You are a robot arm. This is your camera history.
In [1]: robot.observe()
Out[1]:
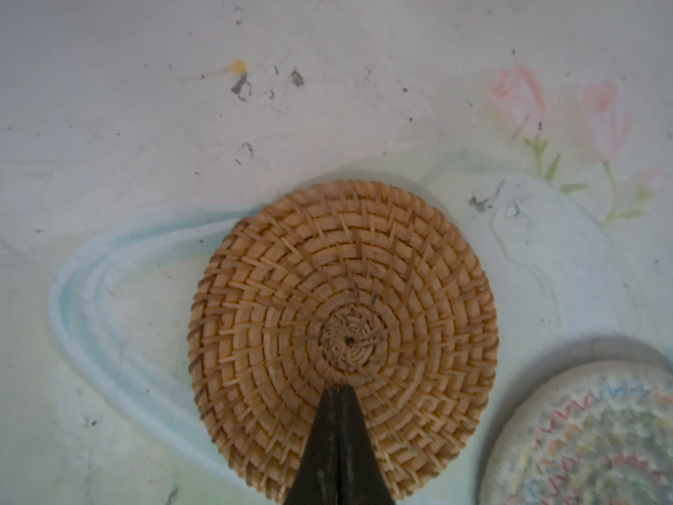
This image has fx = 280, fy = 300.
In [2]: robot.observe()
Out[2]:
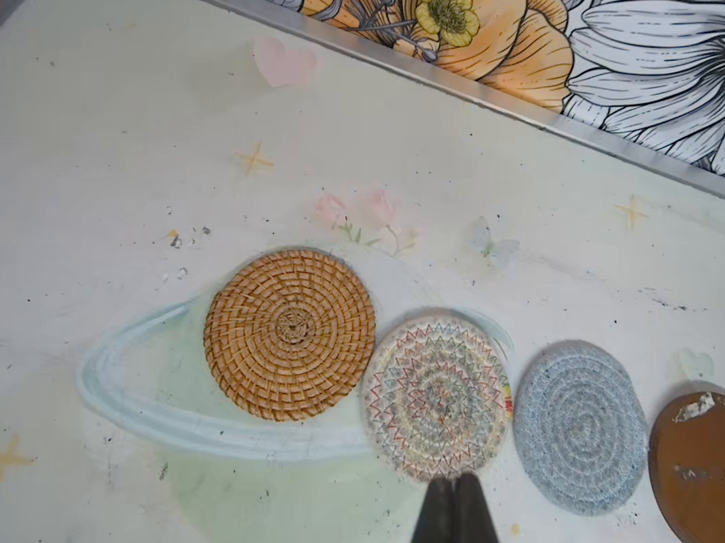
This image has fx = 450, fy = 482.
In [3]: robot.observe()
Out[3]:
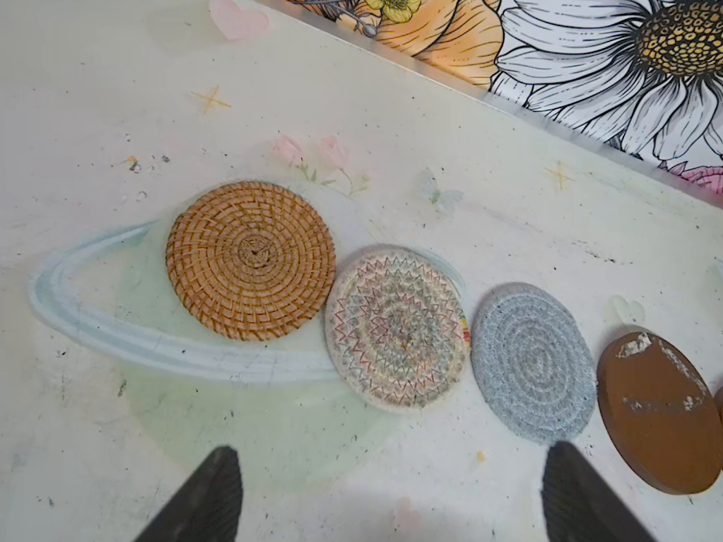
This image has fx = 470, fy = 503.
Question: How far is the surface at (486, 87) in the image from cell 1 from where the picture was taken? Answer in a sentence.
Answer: Relative to the camera, the surface at (486, 87) in the image from cell 1 sits at a depth of 11 centimetres.

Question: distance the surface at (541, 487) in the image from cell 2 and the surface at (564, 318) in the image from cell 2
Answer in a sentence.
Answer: The straight-line distance between the surface at (541, 487) in the image from cell 2 and the surface at (564, 318) in the image from cell 2 is 12 centimetres.

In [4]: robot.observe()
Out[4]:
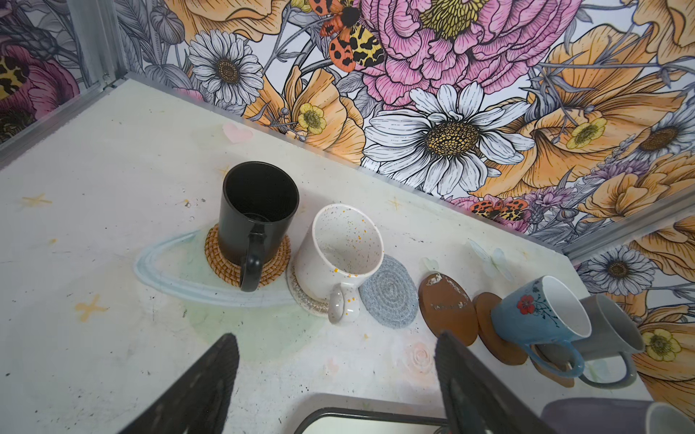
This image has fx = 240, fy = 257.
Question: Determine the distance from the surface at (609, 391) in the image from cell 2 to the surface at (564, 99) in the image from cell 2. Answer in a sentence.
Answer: The Euclidean distance from the surface at (609, 391) in the image from cell 2 to the surface at (564, 99) in the image from cell 2 measures 26 centimetres.

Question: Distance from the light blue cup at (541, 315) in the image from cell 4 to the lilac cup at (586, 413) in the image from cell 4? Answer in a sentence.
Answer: The Euclidean distance from the lilac cup at (586, 413) in the image from cell 4 to the light blue cup at (541, 315) in the image from cell 4 measures 14 centimetres.

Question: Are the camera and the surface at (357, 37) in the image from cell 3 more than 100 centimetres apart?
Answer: no

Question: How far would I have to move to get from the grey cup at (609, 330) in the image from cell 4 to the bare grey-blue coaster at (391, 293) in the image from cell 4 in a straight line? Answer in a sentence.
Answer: The bare grey-blue coaster at (391, 293) in the image from cell 4 lies at a distance from the grey cup at (609, 330) in the image from cell 4 of about 32 centimetres.

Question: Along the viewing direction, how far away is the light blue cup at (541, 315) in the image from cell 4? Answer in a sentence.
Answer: From the look of it, the light blue cup at (541, 315) in the image from cell 4 is 34 centimetres from the camera.

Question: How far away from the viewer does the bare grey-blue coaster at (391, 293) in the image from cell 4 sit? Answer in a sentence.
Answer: The camera depth at the bare grey-blue coaster at (391, 293) in the image from cell 4 is 37 centimetres.

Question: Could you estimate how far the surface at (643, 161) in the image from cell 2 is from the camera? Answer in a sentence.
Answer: Looking through the camera, the surface at (643, 161) in the image from cell 2 is about 41 centimetres away.

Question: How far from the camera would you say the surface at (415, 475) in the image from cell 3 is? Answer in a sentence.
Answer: The distance between the lens and the surface at (415, 475) in the image from cell 3 is 31 centimetres.

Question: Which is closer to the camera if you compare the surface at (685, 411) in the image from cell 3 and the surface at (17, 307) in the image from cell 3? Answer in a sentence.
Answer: Checking the surface at (685, 411) in the image from cell 3 against the surface at (17, 307) in the image from cell 3, the one with less depth is the surface at (17, 307) in the image from cell 3.

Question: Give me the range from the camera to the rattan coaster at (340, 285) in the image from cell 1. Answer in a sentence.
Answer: The picture puts the rattan coaster at (340, 285) in the image from cell 1 at a depth of 10 centimetres.

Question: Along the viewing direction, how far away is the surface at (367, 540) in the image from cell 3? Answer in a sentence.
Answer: Measured from the camera, the surface at (367, 540) in the image from cell 3 is 29 centimetres away.

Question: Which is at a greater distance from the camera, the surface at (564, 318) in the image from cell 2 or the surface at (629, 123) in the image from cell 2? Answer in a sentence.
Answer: Comparing the surface at (564, 318) in the image from cell 2 with the surface at (629, 123) in the image from cell 2, the object at greater depth is the surface at (629, 123) in the image from cell 2.

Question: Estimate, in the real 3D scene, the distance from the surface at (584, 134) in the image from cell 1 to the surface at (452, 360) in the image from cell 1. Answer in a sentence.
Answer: The vector from the surface at (584, 134) in the image from cell 1 to the surface at (452, 360) in the image from cell 1 has a length of 10 centimetres.

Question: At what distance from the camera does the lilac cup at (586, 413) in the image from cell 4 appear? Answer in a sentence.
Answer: The lilac cup at (586, 413) in the image from cell 4 appears at a camera distance of 22 centimetres.

